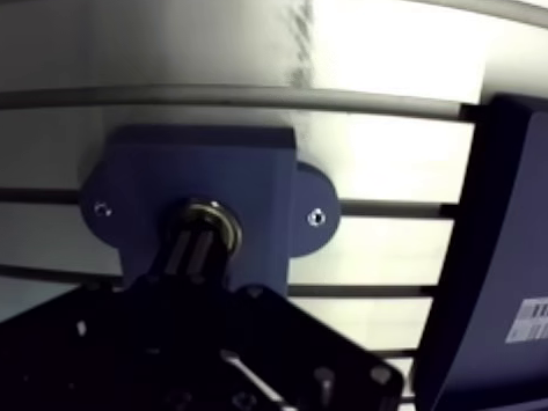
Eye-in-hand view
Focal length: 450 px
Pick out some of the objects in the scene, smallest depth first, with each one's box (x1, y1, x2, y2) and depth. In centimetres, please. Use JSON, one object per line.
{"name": "metal ring", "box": [182, 199, 242, 256], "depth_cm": 17.3}
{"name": "blue mounting block", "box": [80, 125, 341, 294], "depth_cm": 17.5}

